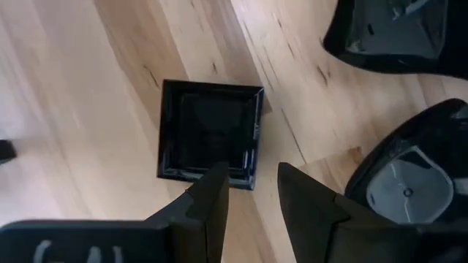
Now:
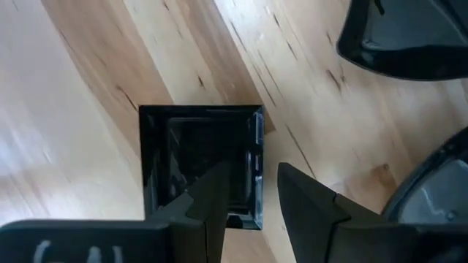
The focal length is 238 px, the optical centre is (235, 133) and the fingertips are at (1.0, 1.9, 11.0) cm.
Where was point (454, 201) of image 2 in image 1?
[411, 180]
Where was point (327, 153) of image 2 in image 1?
[312, 133]
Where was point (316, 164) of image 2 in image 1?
[303, 142]
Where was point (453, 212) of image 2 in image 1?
[410, 190]
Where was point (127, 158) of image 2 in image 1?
[146, 129]
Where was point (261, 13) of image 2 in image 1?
[269, 19]
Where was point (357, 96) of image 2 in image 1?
[340, 88]
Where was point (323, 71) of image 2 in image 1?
[314, 67]
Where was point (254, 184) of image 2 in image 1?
[250, 155]
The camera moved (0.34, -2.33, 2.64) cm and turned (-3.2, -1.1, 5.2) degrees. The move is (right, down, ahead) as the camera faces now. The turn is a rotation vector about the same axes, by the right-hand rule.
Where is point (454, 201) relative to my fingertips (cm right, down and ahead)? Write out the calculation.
Same point in image 1: (411, 180)
Lens distortion: small
Without the rotation = (411, 180) rotated by (3.2, 1.1, -5.2) degrees = (420, 151)
Parallax in y = 151 - 201 = -50 px
Pixels from centre = 151 - 133 = 18 px
Depth = (focal length × move down - pixels from centre × move ahead) / parallax = (238 × (-2.33) - 18 × 2.64) / (-50) = (-554.54 - 47.52) / (-50) = -602.06 / (-50) = 12.0 cm
Right of the camera ≈ 11.2 cm
Down from the camera ≈ 3.5 cm
From the fingertips = (right, down, depth) - fingertips = (11.2, 3.5, 12.0) - (1.0, 1.9, 11.0) = (10.2, 1.6, 1.0) cm
Would closing now pinch that exact spot? no
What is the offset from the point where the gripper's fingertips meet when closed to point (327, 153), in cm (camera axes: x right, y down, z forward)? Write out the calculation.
Same point in image 1: (312, 133)
Lens distortion: small
Without the rotation = (312, 133) rotated by (3.2, 1.1, -5.2) degrees = (316, 112)
Parallax in y = 112 - 153 = -41 px
Pixels from centre = 112 - 133 = -21 px
Depth = (focal length × move down - pixels from centre × move ahead) / parallax = (238 × (-2.33) - (-21) × 2.64) / (-41) = (-554.54 - (-55.44)) / (-41) = -499.1 / (-41) = 12.2 cm
Right of the camera = (x - centre x) × depth / focal length = (327 - 235) × 12.2 / 238 = 4.7 cm
Down from the camera = (y - centre y) × depth / focal length = (153 - 133) × 12.2 / 238 = 1.0 cm
From the fingertips = (right, down, depth) - fingertips = (4.7, 1.0, 12.2) - (1.0, 1.9, 11.0) = (3.7, -0.9, 1.2) cm
Would closing now pinch that exact spot? maybe
